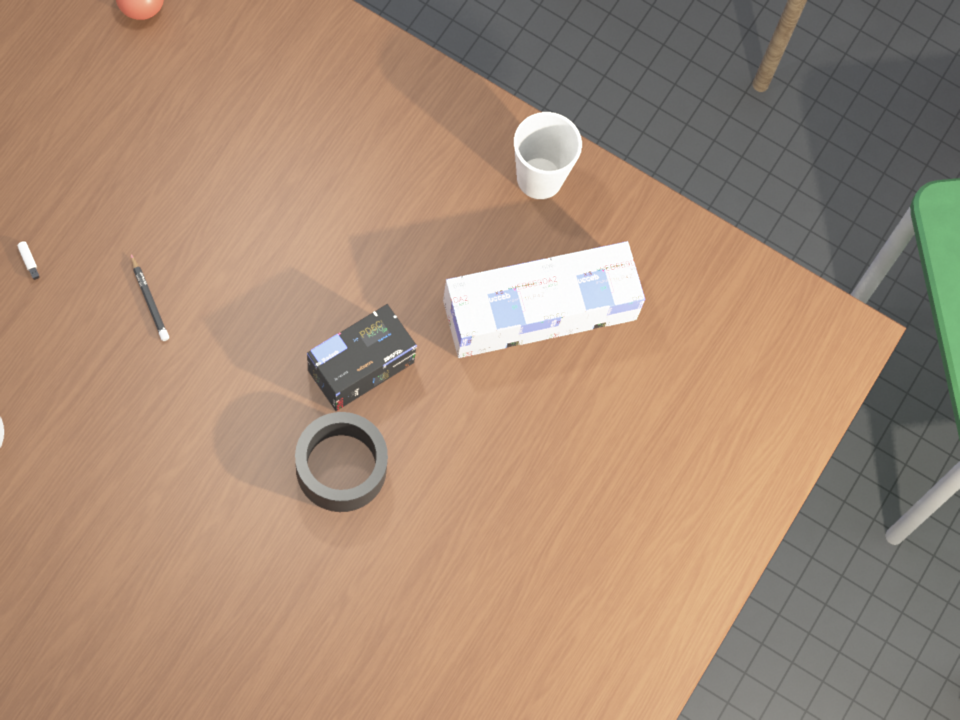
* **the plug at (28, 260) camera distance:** 2.3 m
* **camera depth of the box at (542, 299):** 2.2 m
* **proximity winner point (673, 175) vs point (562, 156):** Point (562, 156)
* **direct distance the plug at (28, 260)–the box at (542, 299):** 0.6 m
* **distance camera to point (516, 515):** 2.2 m
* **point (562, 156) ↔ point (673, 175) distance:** 1.1 m
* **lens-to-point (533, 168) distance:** 2.3 m
